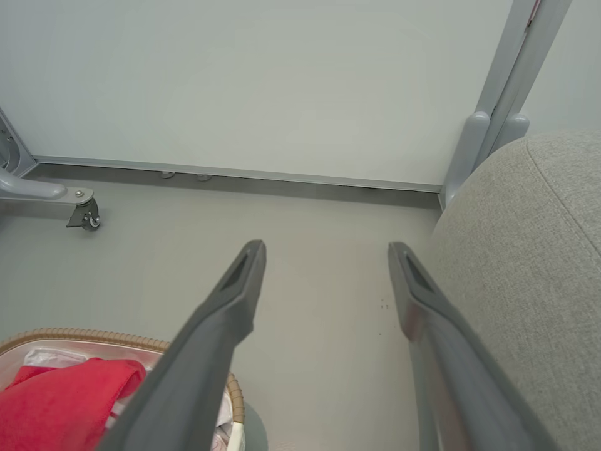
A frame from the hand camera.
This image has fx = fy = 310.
**What's the z-distance of the spot at pixel 439,240 from the camera in mm?**
351 mm

**What's the depth to the spot at pixel 7,292 in mm?**
549 mm

**Depth reading at the spot at pixel 195,24 in mm?**
474 mm

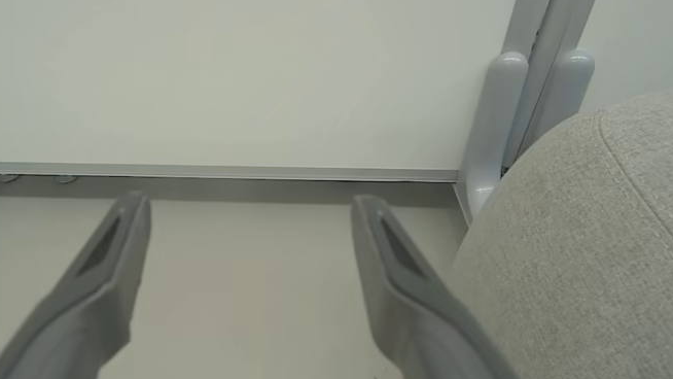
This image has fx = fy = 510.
**What's the z-distance of the spot at pixel 405,71 from the camera in mm?**
563 mm

**What's the depth to the spot at pixel 286,218 in mm?**
678 mm

**Depth reading at the spot at pixel 503,26 in mm?**
539 mm

